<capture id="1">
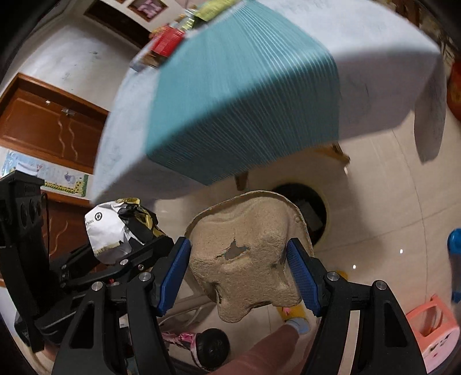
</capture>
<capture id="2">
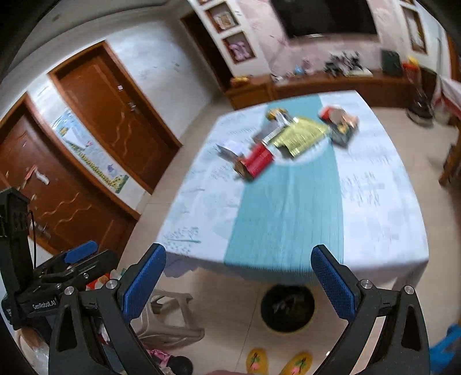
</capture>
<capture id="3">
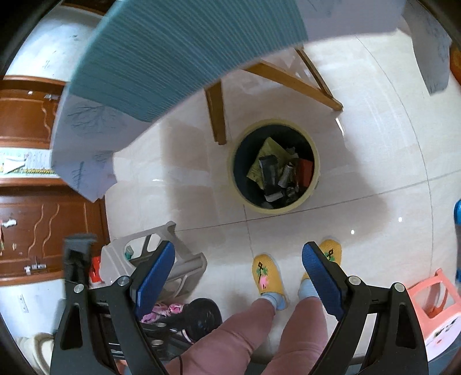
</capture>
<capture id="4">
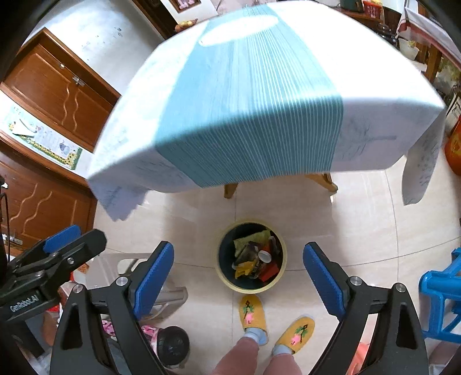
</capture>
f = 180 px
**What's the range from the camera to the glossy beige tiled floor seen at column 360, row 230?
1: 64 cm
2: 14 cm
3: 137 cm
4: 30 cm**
1: 64 cm

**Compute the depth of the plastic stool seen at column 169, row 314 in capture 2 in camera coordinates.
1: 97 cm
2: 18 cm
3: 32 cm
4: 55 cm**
1: 97 cm

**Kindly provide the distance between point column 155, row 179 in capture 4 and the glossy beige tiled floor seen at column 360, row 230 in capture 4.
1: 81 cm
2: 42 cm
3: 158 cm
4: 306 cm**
1: 81 cm

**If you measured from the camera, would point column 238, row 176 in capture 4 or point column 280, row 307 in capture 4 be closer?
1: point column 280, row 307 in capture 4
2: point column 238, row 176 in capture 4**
2: point column 238, row 176 in capture 4

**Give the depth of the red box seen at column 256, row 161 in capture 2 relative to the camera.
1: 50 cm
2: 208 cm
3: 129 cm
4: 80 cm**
1: 50 cm

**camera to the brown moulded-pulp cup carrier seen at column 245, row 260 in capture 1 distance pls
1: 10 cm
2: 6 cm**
1: 10 cm

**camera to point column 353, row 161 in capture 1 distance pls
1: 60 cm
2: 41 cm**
1: 60 cm

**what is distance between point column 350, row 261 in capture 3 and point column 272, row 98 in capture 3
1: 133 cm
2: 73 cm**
2: 73 cm

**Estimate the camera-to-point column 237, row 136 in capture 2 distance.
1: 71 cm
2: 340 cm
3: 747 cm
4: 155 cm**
1: 71 cm

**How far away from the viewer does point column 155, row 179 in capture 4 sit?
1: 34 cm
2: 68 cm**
1: 34 cm

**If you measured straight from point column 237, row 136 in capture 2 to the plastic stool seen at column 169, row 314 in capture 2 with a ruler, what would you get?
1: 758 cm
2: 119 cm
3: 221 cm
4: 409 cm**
2: 119 cm

